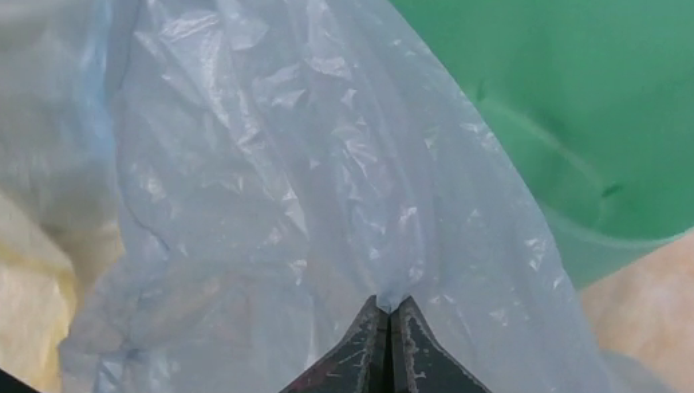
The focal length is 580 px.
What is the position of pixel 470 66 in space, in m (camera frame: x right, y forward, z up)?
(0.101, 0.467, 0.105)

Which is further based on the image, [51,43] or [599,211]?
[599,211]

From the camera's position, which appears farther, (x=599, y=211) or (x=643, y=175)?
(x=599, y=211)

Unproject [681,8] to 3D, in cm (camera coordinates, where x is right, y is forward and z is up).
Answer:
(20.8, 34.3, 11.7)

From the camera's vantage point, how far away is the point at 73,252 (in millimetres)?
480

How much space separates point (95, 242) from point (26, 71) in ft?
0.465

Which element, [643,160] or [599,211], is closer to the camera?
[643,160]

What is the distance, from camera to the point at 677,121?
0.365 m

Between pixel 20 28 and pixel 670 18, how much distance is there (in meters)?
0.410

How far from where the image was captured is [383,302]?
0.133 m

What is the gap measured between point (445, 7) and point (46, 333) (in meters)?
0.361

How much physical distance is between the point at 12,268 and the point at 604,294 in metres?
0.467

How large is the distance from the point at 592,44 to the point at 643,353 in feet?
0.814

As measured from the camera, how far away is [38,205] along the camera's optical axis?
17.18 inches

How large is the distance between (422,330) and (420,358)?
1.6 cm

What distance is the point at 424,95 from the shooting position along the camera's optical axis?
0.467 feet

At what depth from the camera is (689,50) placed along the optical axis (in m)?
0.349

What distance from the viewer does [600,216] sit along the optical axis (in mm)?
469

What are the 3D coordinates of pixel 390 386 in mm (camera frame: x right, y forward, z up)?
(8, 98, -33)

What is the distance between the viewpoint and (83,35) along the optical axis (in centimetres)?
38.6

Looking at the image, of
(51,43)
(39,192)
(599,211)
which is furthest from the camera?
(599,211)

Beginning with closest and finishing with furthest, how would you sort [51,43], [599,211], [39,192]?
[51,43] → [39,192] → [599,211]

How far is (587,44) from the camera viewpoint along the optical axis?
0.414m
